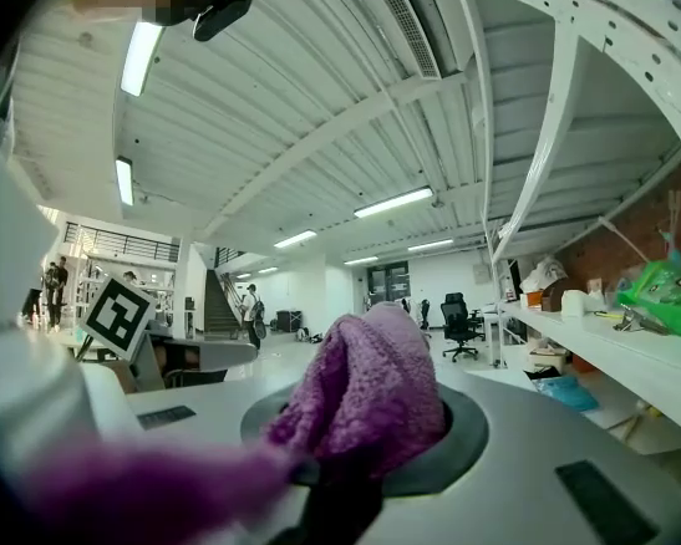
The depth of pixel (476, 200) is 2.955 meters.
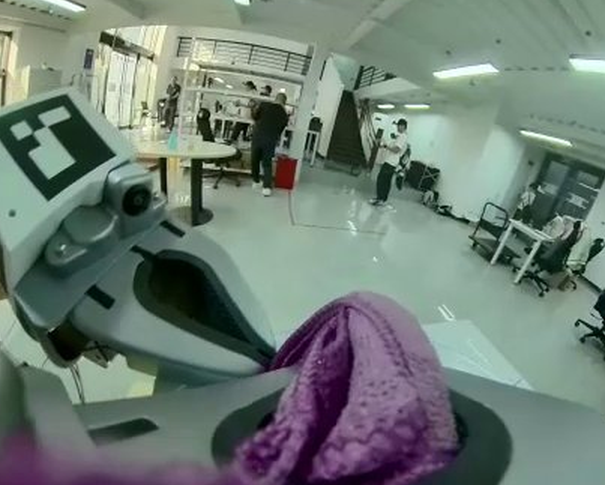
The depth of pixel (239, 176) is 4.343 meters.
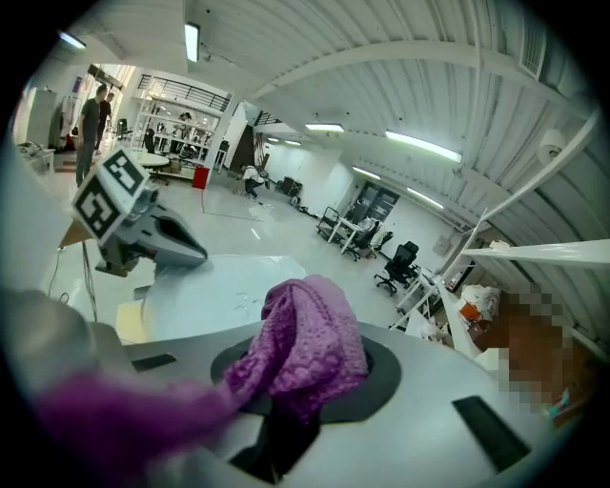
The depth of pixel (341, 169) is 4.995 meters.
